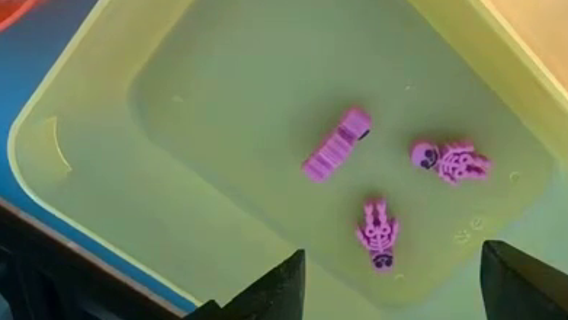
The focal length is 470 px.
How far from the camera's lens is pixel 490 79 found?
182 millimetres

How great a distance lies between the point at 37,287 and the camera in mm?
211

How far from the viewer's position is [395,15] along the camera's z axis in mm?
182

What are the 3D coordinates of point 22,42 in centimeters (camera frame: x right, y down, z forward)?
(-10.3, -4.6, 20.1)

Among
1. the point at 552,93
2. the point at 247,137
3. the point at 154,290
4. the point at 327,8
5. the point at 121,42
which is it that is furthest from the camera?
the point at 154,290

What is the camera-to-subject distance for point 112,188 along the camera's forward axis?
0.172 metres

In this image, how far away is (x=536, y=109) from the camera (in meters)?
0.160

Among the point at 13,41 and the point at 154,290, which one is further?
the point at 154,290

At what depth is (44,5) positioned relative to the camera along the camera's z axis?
7.67 inches

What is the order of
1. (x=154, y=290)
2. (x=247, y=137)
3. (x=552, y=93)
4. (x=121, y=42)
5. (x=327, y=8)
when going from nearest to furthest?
(x=552, y=93) < (x=121, y=42) < (x=327, y=8) < (x=247, y=137) < (x=154, y=290)

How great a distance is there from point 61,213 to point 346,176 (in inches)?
4.42

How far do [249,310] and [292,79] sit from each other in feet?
0.443

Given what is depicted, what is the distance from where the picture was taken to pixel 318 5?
183mm

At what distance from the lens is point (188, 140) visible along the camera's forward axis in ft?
0.681

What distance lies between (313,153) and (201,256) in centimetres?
6.4

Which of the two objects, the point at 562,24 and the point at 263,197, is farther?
the point at 263,197

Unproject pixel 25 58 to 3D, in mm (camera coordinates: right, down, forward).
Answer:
(-103, -40, 203)

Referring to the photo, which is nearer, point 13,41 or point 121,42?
point 121,42

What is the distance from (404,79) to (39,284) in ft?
0.588

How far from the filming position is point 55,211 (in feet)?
0.485

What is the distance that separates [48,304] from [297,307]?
6.21 inches

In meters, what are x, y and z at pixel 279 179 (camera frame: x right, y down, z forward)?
(-0.001, 0.009, 0.212)

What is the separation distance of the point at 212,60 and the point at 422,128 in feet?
0.299
